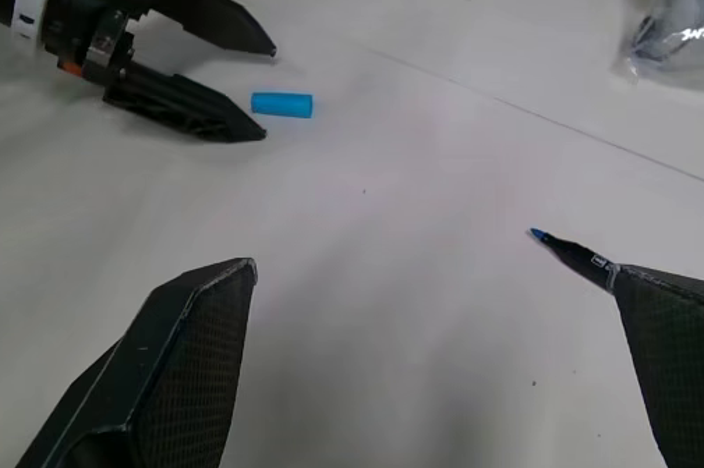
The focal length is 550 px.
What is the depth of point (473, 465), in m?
0.18
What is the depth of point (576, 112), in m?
0.35
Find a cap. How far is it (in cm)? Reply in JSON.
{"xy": [283, 106], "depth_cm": 31.1}
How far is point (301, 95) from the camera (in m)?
0.32
